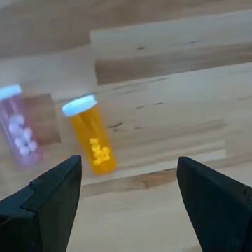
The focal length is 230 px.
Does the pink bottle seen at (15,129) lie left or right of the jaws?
left
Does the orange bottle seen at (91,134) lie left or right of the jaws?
left
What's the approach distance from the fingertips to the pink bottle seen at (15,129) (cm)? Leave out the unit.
8.2
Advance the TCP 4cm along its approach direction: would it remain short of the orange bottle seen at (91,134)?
yes
